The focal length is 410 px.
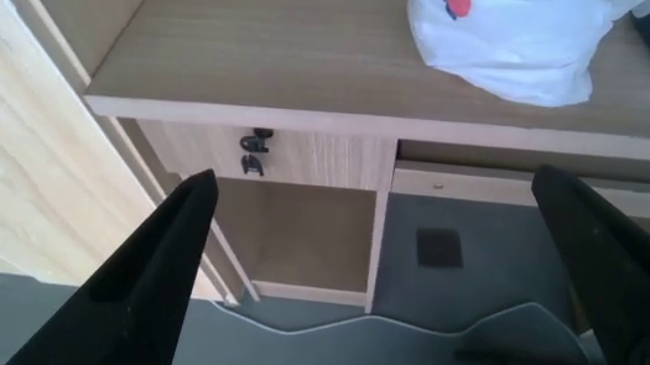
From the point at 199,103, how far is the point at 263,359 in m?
0.71

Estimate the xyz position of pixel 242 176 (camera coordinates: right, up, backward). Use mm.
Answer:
(-106, 7, -520)

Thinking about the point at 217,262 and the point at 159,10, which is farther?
the point at 217,262

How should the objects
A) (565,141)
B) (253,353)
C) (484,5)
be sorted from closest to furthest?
1. (484,5)
2. (565,141)
3. (253,353)

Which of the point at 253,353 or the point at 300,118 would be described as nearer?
the point at 300,118

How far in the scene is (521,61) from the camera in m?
0.34

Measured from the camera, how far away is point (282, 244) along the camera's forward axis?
95.7 cm

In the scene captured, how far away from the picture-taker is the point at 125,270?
9.0 cm

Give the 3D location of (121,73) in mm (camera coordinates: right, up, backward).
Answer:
(-215, 115, -437)

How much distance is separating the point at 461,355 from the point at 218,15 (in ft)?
2.78

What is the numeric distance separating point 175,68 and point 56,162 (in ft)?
0.79

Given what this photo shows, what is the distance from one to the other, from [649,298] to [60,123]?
0.55 metres

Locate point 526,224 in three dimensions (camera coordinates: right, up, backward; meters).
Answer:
(0.555, -0.116, -1.103)

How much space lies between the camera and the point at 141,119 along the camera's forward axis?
1.517 ft

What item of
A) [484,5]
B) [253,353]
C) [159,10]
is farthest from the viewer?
[253,353]

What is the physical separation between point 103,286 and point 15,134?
21.17 inches

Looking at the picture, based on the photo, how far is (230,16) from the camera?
1.609 ft

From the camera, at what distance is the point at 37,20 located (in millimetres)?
374

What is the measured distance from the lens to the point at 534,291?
990 millimetres

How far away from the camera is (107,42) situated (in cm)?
45.7

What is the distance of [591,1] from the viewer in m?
0.32

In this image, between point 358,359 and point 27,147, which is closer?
point 27,147
